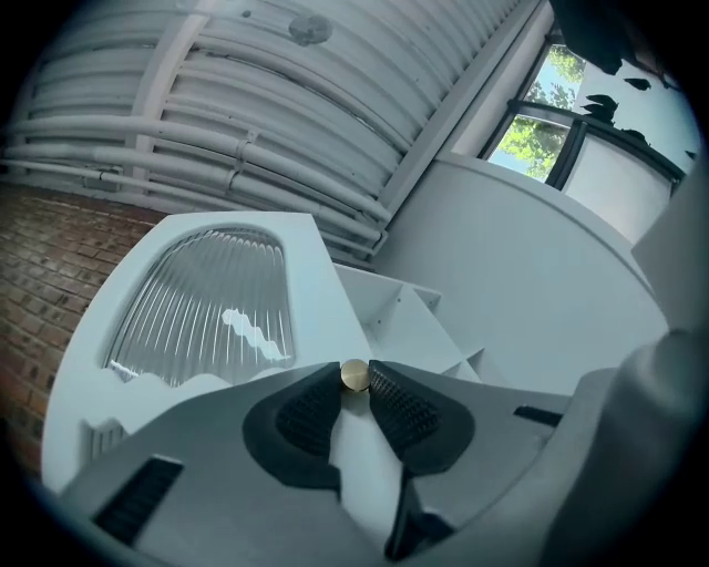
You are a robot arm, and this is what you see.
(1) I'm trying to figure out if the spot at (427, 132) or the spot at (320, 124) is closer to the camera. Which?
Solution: spot at (320, 124)
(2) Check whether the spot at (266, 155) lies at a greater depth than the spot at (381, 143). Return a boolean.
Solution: false
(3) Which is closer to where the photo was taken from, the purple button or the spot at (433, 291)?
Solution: not in frame
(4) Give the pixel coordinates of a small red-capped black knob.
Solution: not in view
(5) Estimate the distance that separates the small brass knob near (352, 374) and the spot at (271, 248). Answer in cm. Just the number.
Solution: 18.1
